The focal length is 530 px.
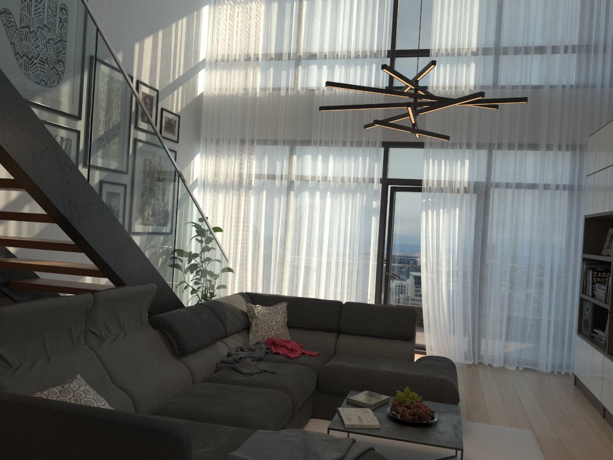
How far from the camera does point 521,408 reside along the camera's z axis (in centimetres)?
445

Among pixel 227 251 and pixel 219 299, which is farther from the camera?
pixel 227 251

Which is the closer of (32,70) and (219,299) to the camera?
(32,70)

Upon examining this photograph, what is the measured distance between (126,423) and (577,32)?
230 inches

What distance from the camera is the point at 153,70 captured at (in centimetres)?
573

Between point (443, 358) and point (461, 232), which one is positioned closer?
point (443, 358)

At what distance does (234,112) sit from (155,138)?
9.91 feet

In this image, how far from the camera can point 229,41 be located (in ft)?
22.0

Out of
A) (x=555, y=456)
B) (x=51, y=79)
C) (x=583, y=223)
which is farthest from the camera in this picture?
(x=583, y=223)

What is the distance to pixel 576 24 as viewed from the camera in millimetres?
5664

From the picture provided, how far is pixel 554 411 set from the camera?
4.42 metres

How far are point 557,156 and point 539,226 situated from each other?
770mm

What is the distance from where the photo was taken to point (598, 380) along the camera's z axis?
14.6 ft

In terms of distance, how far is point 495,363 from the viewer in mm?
5783

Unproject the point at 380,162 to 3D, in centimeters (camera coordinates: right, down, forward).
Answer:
(86, -79, 618)

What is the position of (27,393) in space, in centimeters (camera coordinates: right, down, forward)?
(-122, 72, 233)

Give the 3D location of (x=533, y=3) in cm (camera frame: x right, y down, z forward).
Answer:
(247, -247, 579)

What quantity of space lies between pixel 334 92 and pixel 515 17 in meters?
2.15

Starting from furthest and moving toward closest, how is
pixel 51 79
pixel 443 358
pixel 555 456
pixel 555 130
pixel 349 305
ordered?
pixel 555 130, pixel 349 305, pixel 443 358, pixel 555 456, pixel 51 79

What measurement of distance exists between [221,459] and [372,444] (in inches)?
61.4

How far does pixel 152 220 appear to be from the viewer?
374cm

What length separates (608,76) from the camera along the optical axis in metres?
5.54

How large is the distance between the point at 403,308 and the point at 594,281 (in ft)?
6.16
